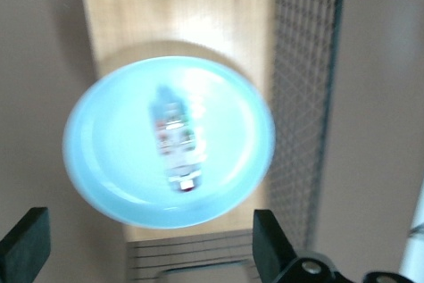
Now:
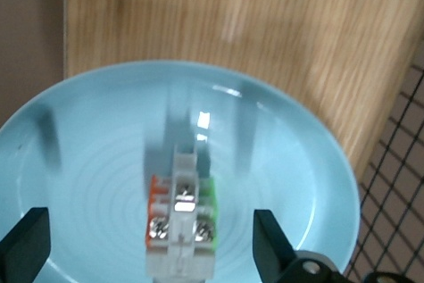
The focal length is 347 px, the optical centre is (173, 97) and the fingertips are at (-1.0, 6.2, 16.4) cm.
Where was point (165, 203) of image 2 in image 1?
[165, 129]
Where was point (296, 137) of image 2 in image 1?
[226, 82]
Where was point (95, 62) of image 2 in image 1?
[113, 67]
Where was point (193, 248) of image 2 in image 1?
[186, 147]
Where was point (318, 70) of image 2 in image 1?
[228, 45]
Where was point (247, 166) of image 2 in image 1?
[206, 104]
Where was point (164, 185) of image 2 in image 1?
[163, 122]
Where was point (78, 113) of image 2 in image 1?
[110, 96]
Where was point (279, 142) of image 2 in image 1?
[220, 88]
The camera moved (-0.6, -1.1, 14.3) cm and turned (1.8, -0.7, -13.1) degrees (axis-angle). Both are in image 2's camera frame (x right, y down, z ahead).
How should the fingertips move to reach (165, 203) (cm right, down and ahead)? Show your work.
Same point in image 1: (165, 129)
Lens distortion: small
With the camera's turn undone = (165, 129) rotated by (-1.8, 0.7, 13.1) degrees = (161, 138)
Disparity in y = 138 − 203 = -65 px
Pixels from centre = 138 − 97 = 41 px
Depth = (focal length × move down − pixels from centre × move ahead) / disparity = (347 × (-1.1) − 41 × 14.3) / (-65) = (-381.7 − 586.3) / (-65) = -968 / (-65) = 14.9 cm
Right of the camera = (x − centre x) × depth / focal length = (165 − 173) × 14.9 / 347 = -0.3 cm
Down from the camera = (y − centre y) × depth / focal length = (203 − 97) × 14.9 / 347 = 4.6 cm
From the fingertips = (right, down, depth) − fingertips = (-0.3, 4.6, 14.9) − (-1.0, 6.2, 16.4) = (0.7, -1.6, -1.5) cm
Between the fingers? maybe
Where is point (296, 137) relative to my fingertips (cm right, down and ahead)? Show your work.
Same point in image 1: (226, 82)
Lens distortion: small
With the camera's turn undone = (226, 82) rotated by (-1.8, 0.7, 13.1) degrees = (231, 106)
Disparity in x = 231 − 296 = -65 px
Pixels from centre = 231 − 173 = 58 px
Depth = (focal length × move right − pixels from centre × move ahead) / disparity = (347 × (-0.6) − 58 × 14.3) / (-65) = (-208.2 − 829.4) / (-65) = -1037.6 / (-65) = 16.0 cm
Right of the camera = (x − centre x) × depth / focal length = (296 − 173) × 16.0 / 347 = 5.7 cm
Down from the camera = (y − centre y) × depth / focal length = (137 − 97) × 16.0 / 347 = 1.8 cm
From the fingertips = (right, down, depth) − fingertips = (5.7, 1.8, 16.0) − (-1.0, 6.2, 16.4) = (6.7, -4.4, -0.4) cm
Between the fingers? no
